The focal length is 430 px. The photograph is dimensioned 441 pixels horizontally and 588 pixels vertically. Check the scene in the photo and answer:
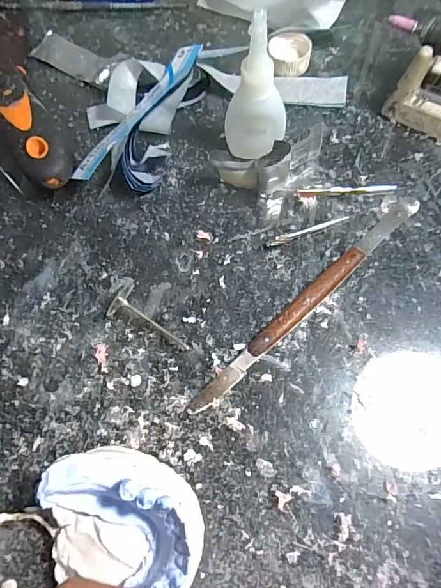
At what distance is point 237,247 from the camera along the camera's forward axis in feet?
0.822

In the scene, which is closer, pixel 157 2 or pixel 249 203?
pixel 249 203

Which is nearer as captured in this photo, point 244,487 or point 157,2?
point 244,487

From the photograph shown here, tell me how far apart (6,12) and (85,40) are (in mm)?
69

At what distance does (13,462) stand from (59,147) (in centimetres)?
17.4

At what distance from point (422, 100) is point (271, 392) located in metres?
0.211

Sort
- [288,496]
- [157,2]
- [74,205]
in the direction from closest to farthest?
[288,496]
[74,205]
[157,2]

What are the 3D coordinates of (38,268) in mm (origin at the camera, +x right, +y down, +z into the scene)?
(-107, -15, 252)

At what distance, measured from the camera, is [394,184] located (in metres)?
0.262

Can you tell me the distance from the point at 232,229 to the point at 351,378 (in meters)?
0.107

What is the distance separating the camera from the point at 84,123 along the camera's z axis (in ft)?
0.955

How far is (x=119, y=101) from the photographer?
0.281 meters

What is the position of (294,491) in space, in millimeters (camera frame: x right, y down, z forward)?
(35, 92, 201)

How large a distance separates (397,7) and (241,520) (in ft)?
1.194

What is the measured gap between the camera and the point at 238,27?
0.321 metres

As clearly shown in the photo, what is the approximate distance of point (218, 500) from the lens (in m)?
0.201

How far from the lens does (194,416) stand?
0.215 m

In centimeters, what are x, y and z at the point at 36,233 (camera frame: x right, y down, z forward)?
(-11.2, -3.7, 26.1)

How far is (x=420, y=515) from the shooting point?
196 millimetres

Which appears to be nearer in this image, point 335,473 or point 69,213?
point 335,473

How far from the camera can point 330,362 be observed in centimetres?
22.4

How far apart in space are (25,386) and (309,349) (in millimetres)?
150

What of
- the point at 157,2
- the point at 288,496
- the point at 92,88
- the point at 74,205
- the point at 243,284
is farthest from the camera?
the point at 157,2
